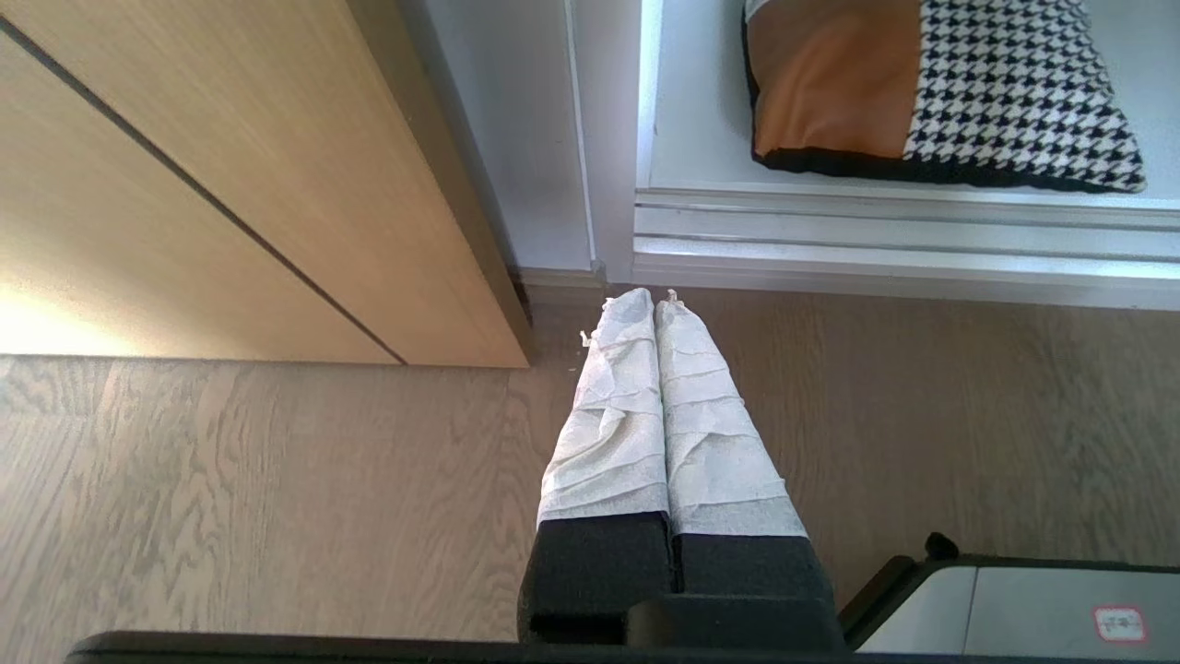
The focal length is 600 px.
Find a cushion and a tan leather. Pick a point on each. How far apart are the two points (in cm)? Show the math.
Cushion: pixel (927, 90), depth ≈ 65.0 cm
Tan leather: pixel (833, 47), depth ≈ 65.3 cm
Difference in the image plane ≈ 11.2 cm
Depth difference = 65.3 − 65.0 = 0.3 cm
Total distance = √(difference in the image plane² + depth difference²) = √(11.2² + 0.3²) = 11.2 cm
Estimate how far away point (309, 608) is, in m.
0.667
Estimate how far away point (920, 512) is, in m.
0.696
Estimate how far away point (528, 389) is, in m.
0.751
